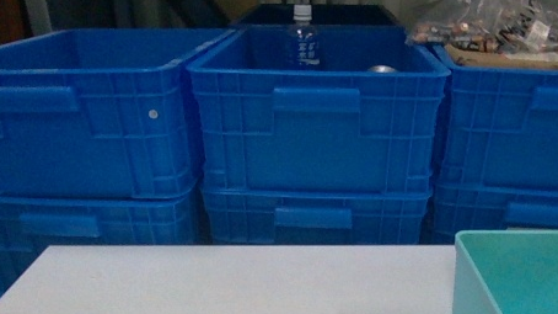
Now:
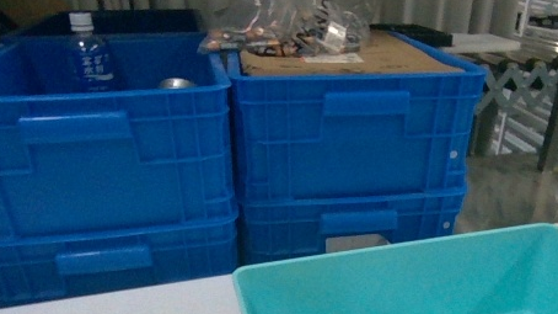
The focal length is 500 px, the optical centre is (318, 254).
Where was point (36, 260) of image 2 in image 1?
[257, 210]
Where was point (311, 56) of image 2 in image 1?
[511, 53]
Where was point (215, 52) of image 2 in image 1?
[422, 44]
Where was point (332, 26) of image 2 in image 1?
[536, 25]
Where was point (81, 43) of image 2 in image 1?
[299, 31]
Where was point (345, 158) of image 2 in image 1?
[543, 151]
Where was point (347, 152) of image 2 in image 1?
[545, 145]
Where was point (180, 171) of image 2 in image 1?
[391, 147]
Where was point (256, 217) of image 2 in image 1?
[445, 198]
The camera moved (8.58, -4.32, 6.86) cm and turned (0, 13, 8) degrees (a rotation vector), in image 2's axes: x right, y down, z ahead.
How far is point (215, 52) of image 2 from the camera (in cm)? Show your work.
Match in image 1: (422, 44)
Lens distortion: small
With the camera's turn undone = (422, 44) rotated by (0, -13, -8) degrees = (278, 43)
Shift in x = 278 − 215 = 63 px
Pixels from centre = 278 − 318 = -40 px
Depth = (focal length × move right − pixels from centre × move ahead) ÷ shift = (500 × 8.58 − (-40) × 6.86) ÷ 63 = (4290 − (-274.4)) ÷ 63 = 4564.4 ÷ 63 = 72.5 cm
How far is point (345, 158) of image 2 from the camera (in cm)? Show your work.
Match in image 1: (543, 151)
Lens distortion: small
With the camera's turn undone = (543, 151) rotated by (0, -13, -8) degrees = (403, 137)
Shift in x = 403 − 345 = 58 px
Pixels from centre = 403 − 318 = 85 px
Depth = (focal length × move right − pixels from centre × move ahead) ÷ shift = (500 × 8.58 − 85 × 6.86) ÷ 58 = (4290 − 583.1) ÷ 58 = 3706.9 ÷ 58 = 63.9 cm
